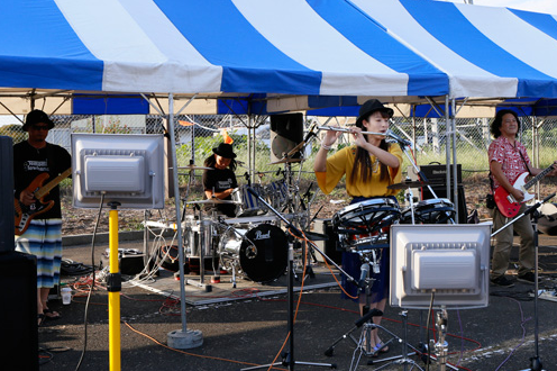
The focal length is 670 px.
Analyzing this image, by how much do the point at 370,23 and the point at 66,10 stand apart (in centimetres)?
342

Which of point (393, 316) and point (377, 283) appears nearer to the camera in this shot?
point (377, 283)

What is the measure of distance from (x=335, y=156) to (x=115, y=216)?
1835mm

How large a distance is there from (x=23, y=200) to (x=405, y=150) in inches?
135

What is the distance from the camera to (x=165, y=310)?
674cm

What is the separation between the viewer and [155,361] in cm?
508

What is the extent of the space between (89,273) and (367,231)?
17.2 ft

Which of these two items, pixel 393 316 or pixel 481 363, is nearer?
pixel 481 363

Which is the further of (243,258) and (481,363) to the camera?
(243,258)

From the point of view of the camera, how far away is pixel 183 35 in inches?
234

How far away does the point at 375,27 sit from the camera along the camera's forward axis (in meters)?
7.55

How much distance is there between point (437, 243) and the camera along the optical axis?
2.86 meters

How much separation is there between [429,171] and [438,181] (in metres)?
0.28

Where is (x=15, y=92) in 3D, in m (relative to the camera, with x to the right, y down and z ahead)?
(-3.43, -1.21, 8.81)

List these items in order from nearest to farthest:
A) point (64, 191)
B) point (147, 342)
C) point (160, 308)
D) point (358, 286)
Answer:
point (358, 286) < point (147, 342) < point (160, 308) < point (64, 191)

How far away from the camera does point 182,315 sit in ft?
17.5

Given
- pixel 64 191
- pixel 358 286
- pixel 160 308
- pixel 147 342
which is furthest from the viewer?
pixel 64 191

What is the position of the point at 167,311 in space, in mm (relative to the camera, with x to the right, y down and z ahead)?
(-1102, 1260, 6688)

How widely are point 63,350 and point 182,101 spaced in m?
5.18

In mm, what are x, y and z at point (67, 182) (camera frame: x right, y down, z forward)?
(-4116, -55, 13171)

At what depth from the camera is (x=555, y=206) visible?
11.7 meters

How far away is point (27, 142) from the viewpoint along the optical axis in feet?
20.2

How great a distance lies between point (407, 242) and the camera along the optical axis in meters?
2.87
